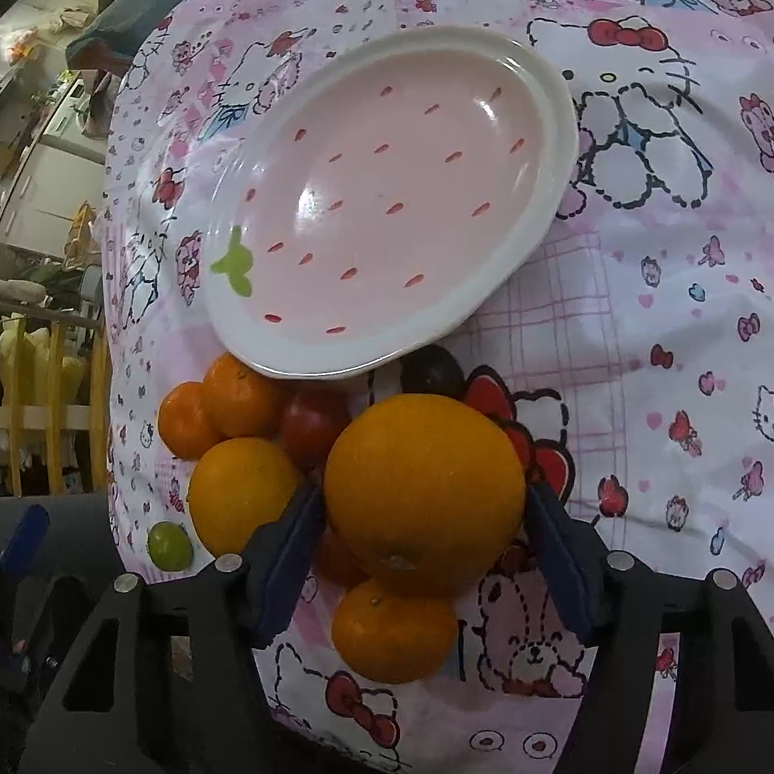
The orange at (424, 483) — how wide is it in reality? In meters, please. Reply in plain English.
The physical width of the orange at (424, 483) comes out to 0.058m.

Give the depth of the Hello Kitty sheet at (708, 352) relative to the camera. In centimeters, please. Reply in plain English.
Looking through the camera, the Hello Kitty sheet at (708, 352) is about 9.5cm away.

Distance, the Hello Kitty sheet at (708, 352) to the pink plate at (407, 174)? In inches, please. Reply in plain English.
A straight line from the Hello Kitty sheet at (708, 352) to the pink plate at (407, 174) would be 5.8in long.

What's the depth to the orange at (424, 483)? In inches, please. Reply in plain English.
From where the picture was taken, the orange at (424, 483) is about 3.7in away.

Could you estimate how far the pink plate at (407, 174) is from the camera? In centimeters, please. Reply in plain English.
Looking through the camera, the pink plate at (407, 174) is about 15.9cm away.

